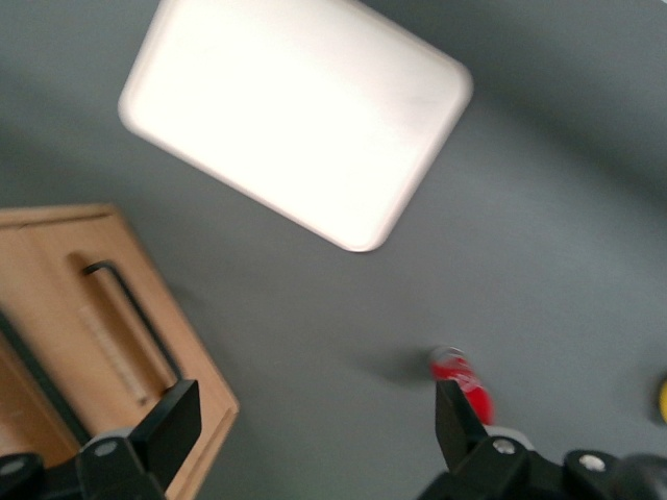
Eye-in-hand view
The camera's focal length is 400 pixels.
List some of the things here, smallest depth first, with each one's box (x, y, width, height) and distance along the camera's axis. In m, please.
wooden cabinet: [0, 205, 238, 295], 0.393 m
white rectangular tray: [119, 0, 353, 251], 0.517 m
red soda can: [429, 347, 65, 78], 0.531 m

